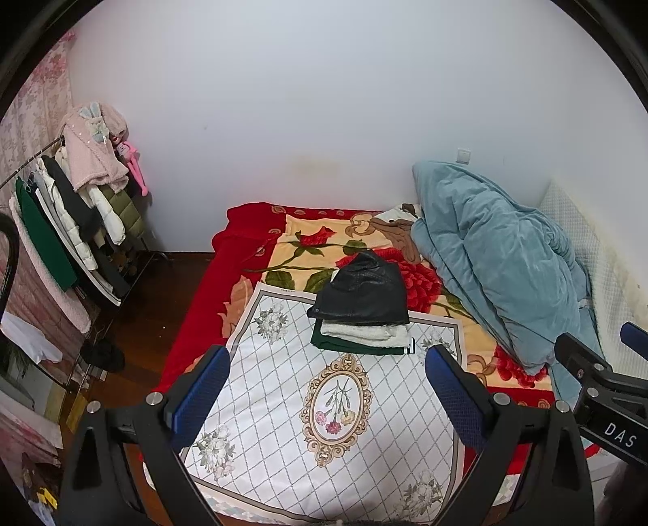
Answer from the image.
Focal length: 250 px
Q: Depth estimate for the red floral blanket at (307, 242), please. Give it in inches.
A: About 44.7 in
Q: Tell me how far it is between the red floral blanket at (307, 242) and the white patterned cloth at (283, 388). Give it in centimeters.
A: About 65.7 cm
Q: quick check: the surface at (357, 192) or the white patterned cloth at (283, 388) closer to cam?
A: The white patterned cloth at (283, 388)
